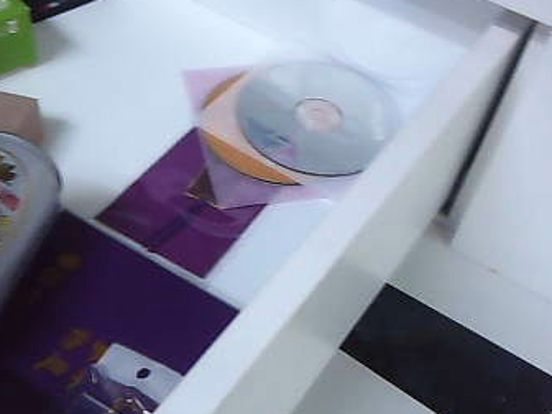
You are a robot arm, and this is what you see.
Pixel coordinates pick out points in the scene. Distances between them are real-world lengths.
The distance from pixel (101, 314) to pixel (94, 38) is 28cm.
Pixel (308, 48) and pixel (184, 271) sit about 23cm from each other.
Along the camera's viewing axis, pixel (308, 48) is 59cm out.
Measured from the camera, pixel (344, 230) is 34cm away.
